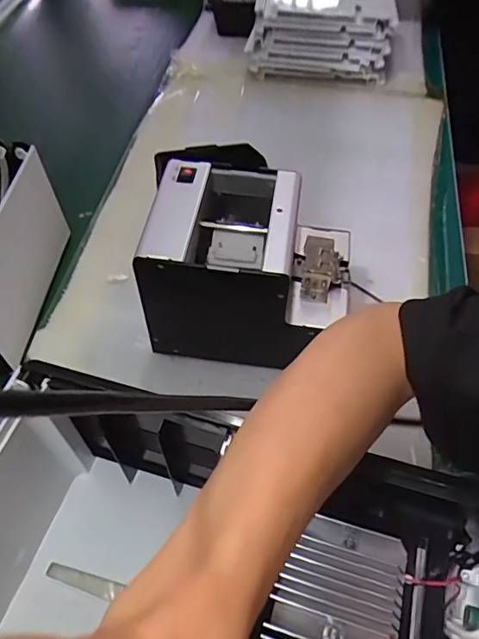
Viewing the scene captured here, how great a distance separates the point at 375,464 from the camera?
298mm

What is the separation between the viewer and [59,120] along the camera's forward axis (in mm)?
1654

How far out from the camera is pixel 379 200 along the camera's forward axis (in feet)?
2.455

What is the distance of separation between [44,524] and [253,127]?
24.98 inches

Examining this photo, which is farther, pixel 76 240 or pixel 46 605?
pixel 76 240

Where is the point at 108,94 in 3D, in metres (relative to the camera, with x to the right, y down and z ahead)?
(-0.409, -0.701, 1.569)

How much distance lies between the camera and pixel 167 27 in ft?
2.975

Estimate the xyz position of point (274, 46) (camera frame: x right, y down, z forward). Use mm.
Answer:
(54, -423, 783)

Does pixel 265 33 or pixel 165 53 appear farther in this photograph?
pixel 165 53

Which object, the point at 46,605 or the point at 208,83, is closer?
the point at 46,605

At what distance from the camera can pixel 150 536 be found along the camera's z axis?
40.1 cm

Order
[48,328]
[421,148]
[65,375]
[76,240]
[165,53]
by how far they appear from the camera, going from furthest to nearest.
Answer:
[165,53], [421,148], [76,240], [48,328], [65,375]

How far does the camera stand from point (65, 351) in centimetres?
52.2

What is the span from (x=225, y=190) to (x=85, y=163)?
4.778ft

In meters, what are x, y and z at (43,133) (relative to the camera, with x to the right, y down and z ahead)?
(-0.656, -0.624, 1.687)

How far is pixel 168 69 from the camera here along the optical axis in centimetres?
83.9

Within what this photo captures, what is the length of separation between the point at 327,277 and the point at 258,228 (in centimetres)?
7.5

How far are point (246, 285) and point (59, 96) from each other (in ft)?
4.893

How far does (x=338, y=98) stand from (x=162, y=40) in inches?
14.15

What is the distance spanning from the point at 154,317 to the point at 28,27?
1.385 m

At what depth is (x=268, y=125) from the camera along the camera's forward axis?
0.773 m

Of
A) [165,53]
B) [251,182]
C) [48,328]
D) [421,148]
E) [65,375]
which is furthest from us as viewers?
[165,53]

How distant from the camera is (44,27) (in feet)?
4.684
